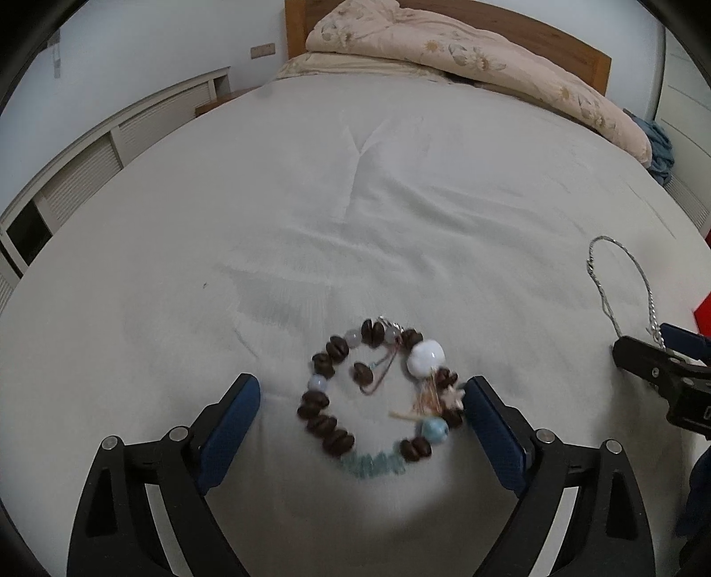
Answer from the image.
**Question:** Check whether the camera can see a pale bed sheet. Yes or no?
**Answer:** yes

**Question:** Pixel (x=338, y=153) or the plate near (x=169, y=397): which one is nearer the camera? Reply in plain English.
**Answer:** No plate in view, so I can't say.

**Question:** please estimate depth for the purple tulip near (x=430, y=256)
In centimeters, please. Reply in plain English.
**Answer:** This photo doesn't show any purple tulip.

